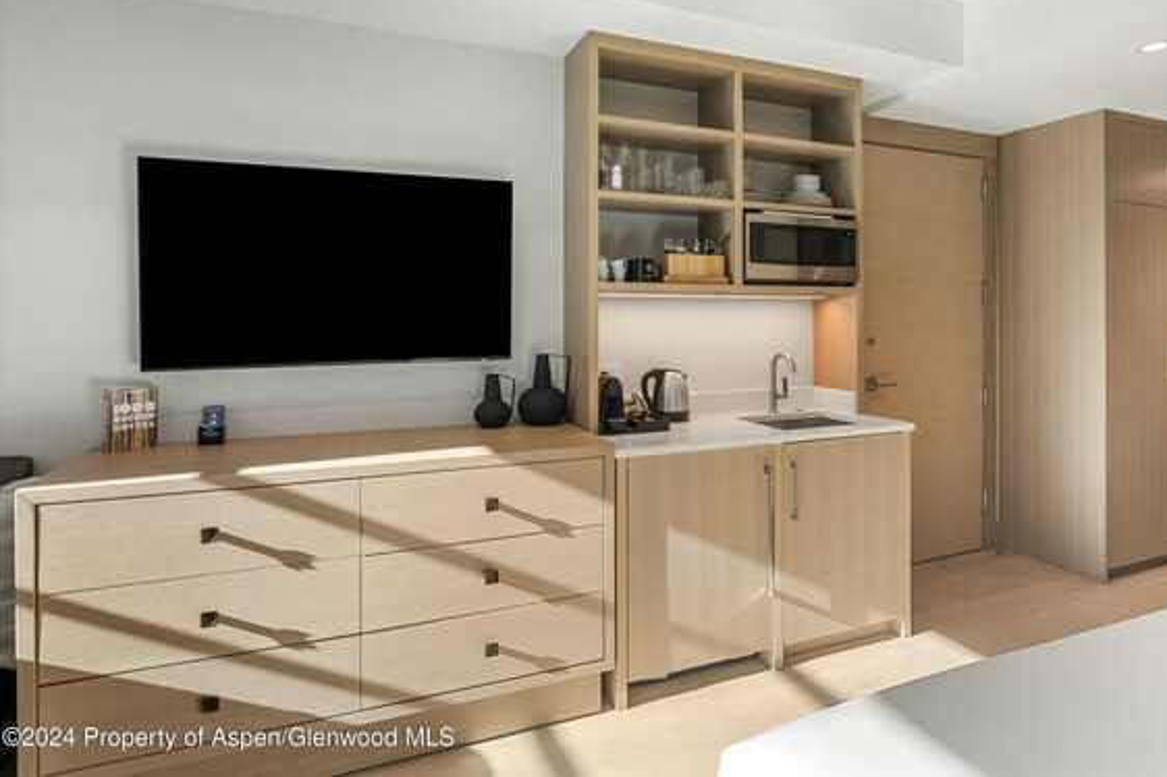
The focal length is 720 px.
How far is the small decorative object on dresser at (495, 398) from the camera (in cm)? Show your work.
Edge pixels: (494, 372), (494, 429)
Physical span ≈ 20.6 cm
Span in pixels = 429 − 372 = 57 px
Distance = focal length × physical span ÷ span in pixels = 720 × 20.6 ÷ 57 = 260.2 cm
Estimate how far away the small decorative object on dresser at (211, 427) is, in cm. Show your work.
Edge pixels: (211, 405), (211, 445)
Physical span ≈ 12.9 cm
Span in pixels = 445 − 405 = 40 px
Distance = focal length × physical span ÷ span in pixels = 720 × 12.9 ÷ 40 = 232.2 cm
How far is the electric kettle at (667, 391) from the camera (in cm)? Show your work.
Edge pixels: (670, 367), (670, 422)
Physical span ≈ 22.1 cm
Span in pixels = 422 − 367 = 55 px
Distance = focal length × physical span ÷ span in pixels = 720 × 22.1 ÷ 55 = 289.3 cm
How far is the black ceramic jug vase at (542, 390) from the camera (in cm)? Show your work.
Edge pixels: (542, 352), (542, 426)
Physical span ≈ 27.6 cm
Span in pixels = 426 − 352 = 74 px
Distance = focal length × physical span ÷ span in pixels = 720 × 27.6 ÷ 74 = 268.5 cm
